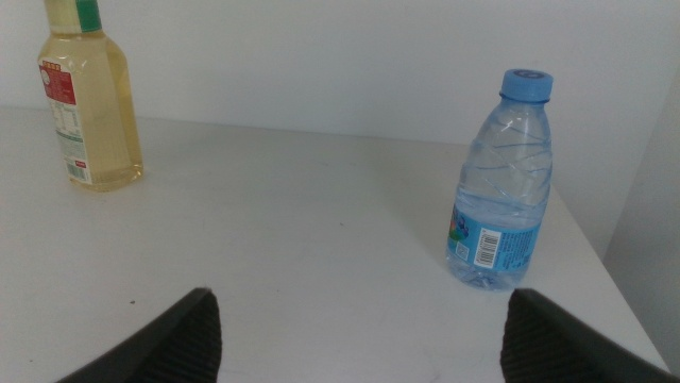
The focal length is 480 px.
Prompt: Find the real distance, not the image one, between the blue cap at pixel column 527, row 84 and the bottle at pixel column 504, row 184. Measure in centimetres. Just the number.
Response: 7.1

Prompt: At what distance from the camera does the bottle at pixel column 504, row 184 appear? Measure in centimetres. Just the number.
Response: 34.3

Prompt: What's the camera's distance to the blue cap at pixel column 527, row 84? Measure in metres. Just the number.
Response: 0.314

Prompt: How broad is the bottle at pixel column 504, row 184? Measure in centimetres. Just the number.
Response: 6.2

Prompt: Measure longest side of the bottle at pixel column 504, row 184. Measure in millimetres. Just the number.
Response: 168

